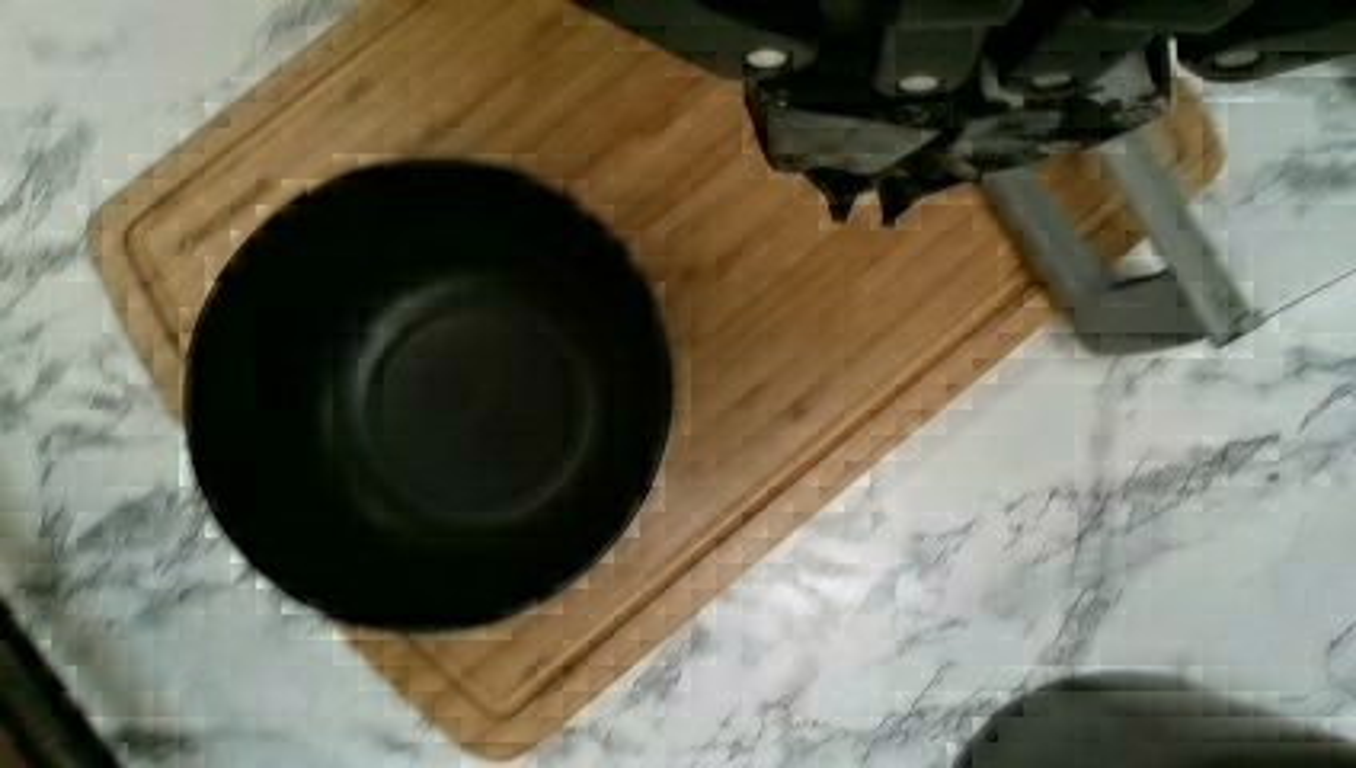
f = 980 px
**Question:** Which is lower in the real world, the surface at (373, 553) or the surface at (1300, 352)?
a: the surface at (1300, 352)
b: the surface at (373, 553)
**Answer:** a

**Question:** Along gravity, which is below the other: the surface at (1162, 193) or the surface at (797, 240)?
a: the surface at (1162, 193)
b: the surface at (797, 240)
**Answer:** b

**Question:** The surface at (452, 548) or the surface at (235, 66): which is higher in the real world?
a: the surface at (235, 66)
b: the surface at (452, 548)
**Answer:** b

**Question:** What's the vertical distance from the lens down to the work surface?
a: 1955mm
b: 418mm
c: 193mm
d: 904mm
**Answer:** b

